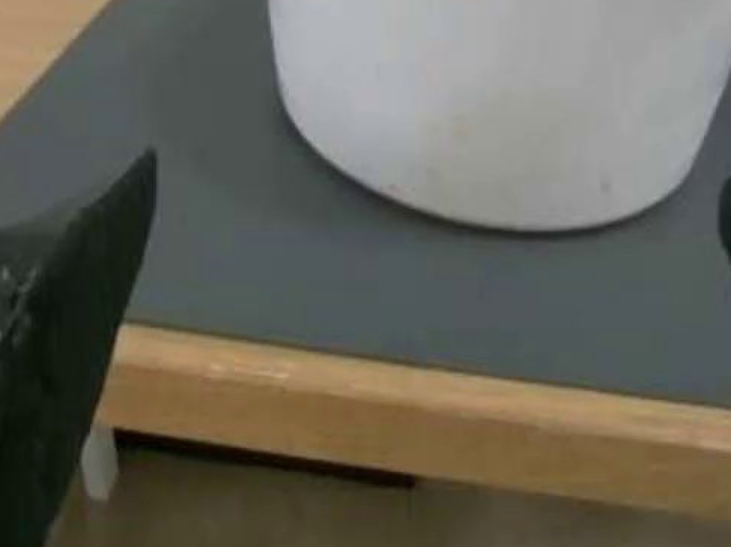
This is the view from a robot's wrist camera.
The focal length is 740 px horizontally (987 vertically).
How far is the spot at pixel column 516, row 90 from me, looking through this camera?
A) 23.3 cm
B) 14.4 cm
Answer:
A) 23.3 cm
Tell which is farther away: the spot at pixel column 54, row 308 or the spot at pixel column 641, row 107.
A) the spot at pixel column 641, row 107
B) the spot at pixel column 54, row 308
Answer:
A) the spot at pixel column 641, row 107
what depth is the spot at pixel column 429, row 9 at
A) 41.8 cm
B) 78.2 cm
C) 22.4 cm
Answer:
C) 22.4 cm
